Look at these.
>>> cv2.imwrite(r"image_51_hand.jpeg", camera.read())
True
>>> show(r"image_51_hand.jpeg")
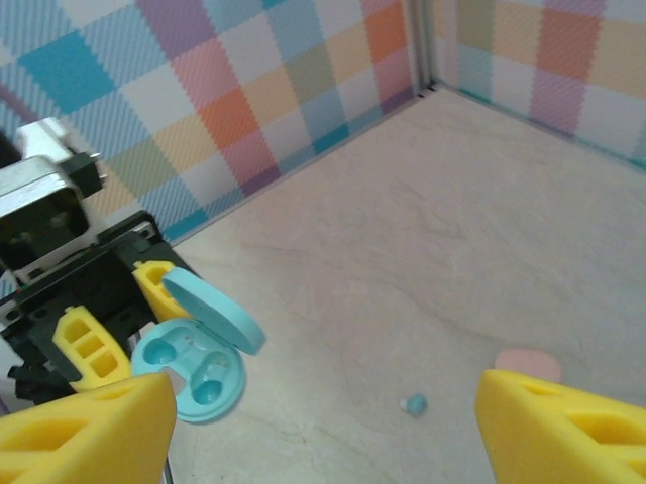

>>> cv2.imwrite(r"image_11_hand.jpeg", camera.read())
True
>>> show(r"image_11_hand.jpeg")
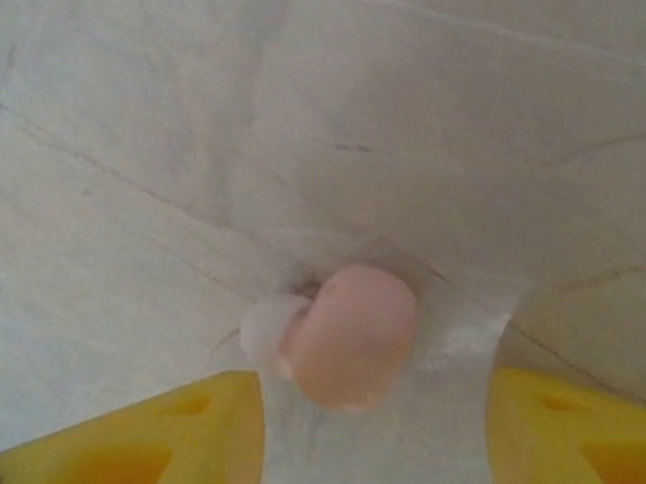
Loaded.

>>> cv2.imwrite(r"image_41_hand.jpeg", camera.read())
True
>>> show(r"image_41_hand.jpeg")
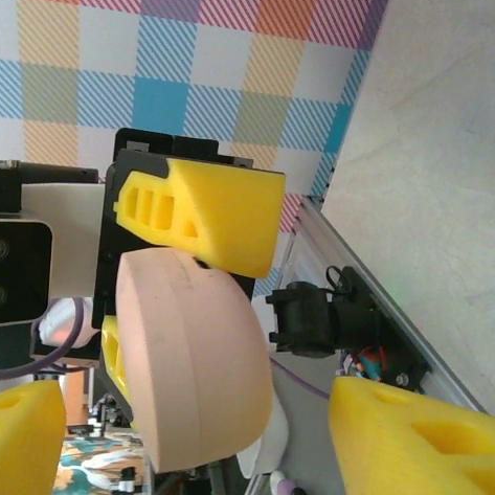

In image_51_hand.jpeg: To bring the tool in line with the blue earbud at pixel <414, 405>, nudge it right.
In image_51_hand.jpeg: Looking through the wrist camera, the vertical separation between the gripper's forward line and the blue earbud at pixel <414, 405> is 26 cm down.
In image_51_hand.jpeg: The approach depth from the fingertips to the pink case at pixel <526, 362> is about 23 cm.
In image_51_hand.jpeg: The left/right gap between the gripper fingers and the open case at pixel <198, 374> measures 6 cm left.
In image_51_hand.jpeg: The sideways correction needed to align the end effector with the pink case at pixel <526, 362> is 21 cm right.
